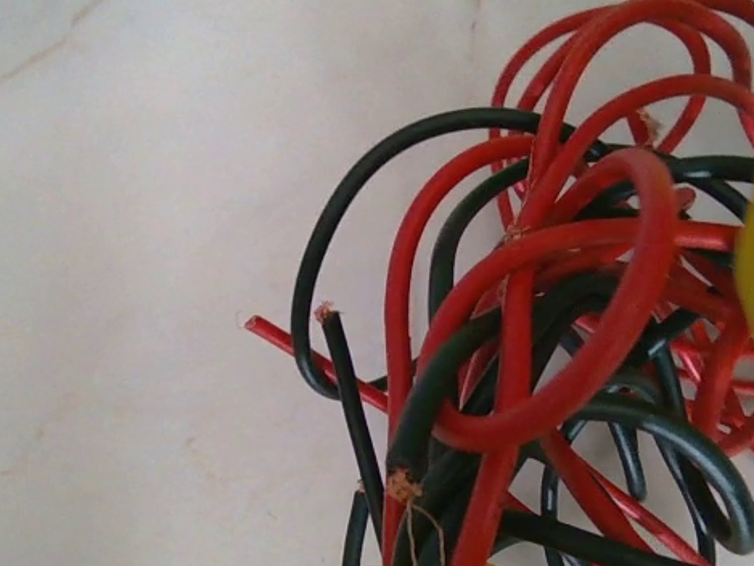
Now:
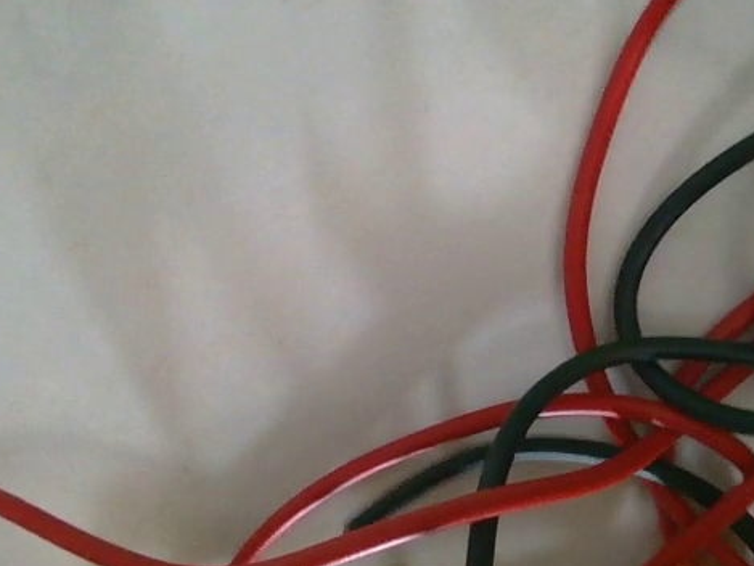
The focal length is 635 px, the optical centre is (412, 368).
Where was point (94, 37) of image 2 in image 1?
out of view
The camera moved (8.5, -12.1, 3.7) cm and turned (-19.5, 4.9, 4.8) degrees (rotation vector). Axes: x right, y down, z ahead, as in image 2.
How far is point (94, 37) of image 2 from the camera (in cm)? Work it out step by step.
In image 1: out of view, so can't triangulate
Depth ≈ 9.0 cm
